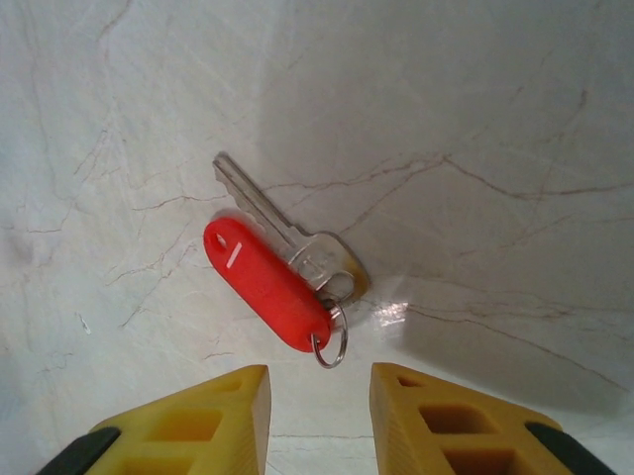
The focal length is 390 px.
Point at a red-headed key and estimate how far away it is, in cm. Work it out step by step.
Pixel: (273, 291)
Endpoints: (210, 223), (325, 344)
Apparent size = √((325 - 210)² + (344 - 223)²) = 167 px
Real size ≈ 4.8 cm
Depth = focal length · real size / apparent size = 390 · 4.8 / 167 = 11.2 cm
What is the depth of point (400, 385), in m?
0.08
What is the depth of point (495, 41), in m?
0.07
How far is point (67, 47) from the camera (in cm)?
11.9
